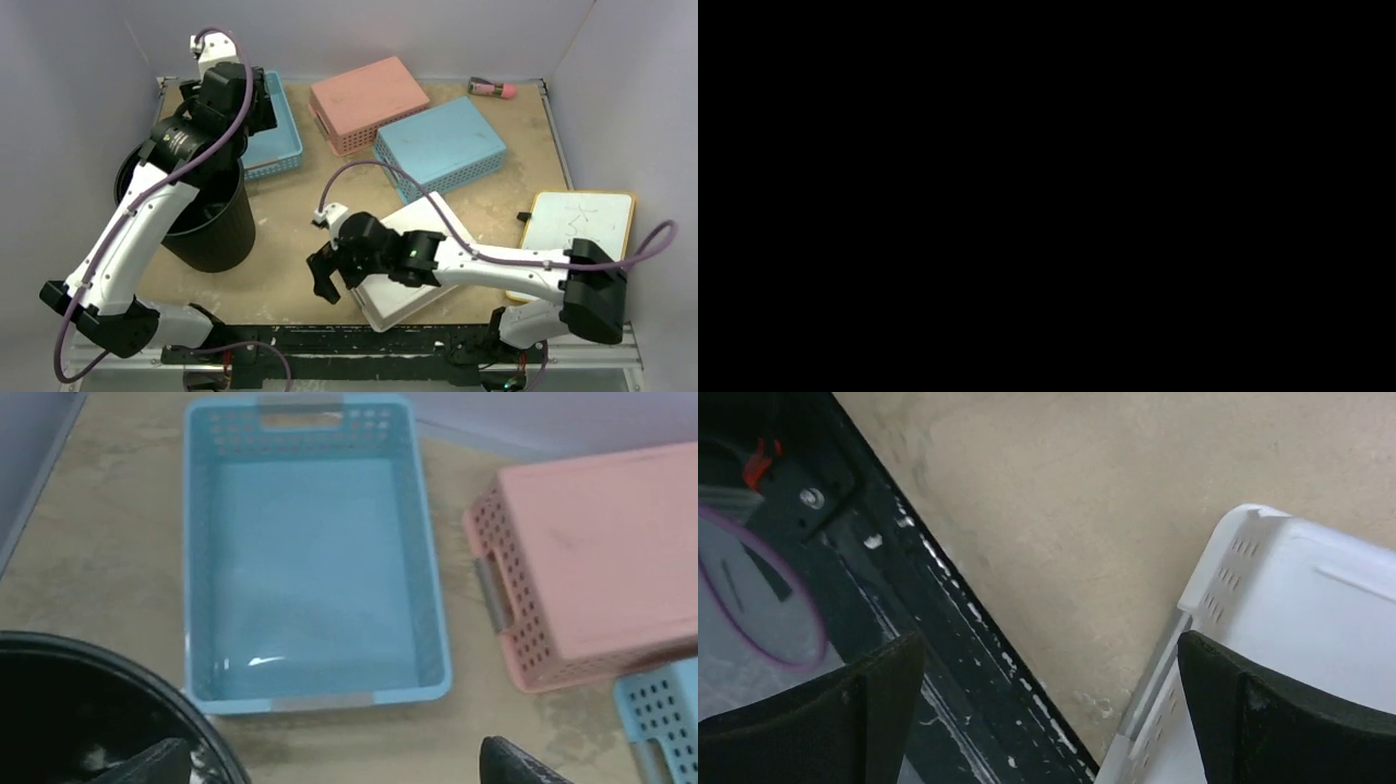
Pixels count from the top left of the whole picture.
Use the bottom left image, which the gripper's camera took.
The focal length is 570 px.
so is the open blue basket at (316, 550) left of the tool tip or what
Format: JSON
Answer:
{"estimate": true}
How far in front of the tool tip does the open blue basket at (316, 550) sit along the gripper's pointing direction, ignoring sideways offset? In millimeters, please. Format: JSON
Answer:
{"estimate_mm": 380}
